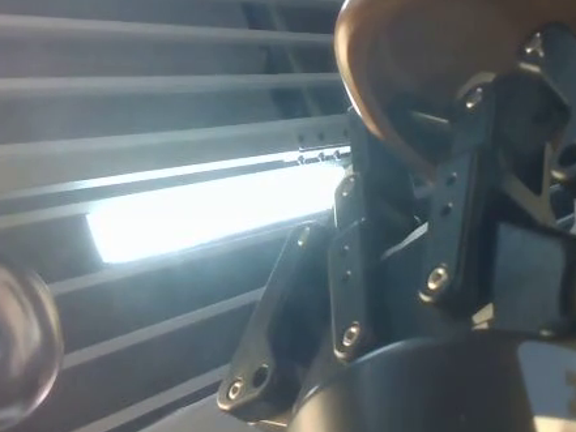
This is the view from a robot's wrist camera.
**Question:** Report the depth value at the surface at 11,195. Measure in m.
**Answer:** The range from the camera to the surface at 11,195 is 1.76 m.

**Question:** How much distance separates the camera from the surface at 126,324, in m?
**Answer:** Seen from the camera, the surface at 126,324 lies at a depth of 2.03 m.

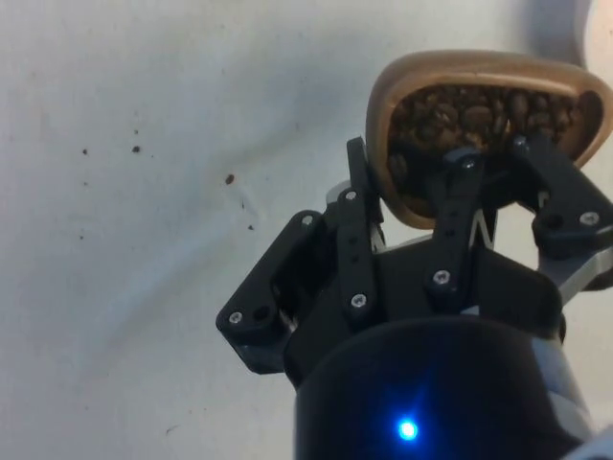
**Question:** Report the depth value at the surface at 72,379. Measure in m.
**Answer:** The range from the camera to the surface at 72,379 is 0.50 m.

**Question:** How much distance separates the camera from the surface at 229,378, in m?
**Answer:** Seen from the camera, the surface at 229,378 lies at a depth of 0.50 m.

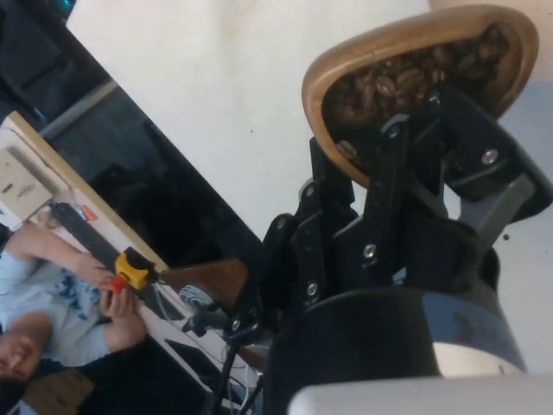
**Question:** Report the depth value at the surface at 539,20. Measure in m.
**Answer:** The range from the camera to the surface at 539,20 is 0.32 m.

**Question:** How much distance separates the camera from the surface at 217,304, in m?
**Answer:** Seen from the camera, the surface at 217,304 lies at a depth of 1.14 m.

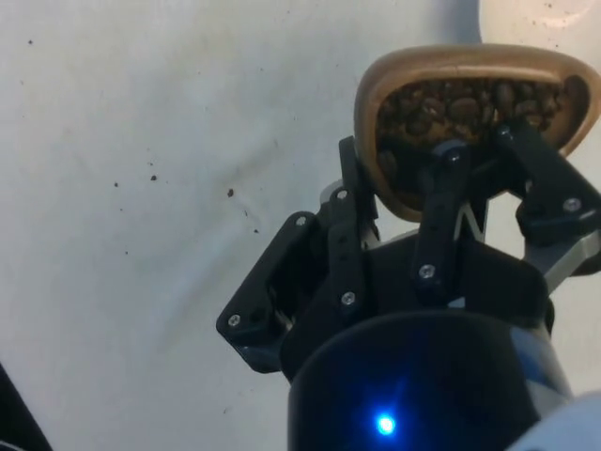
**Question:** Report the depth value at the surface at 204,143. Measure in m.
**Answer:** The range from the camera to the surface at 204,143 is 0.44 m.

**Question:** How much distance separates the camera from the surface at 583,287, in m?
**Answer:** Seen from the camera, the surface at 583,287 lies at a depth of 0.49 m.

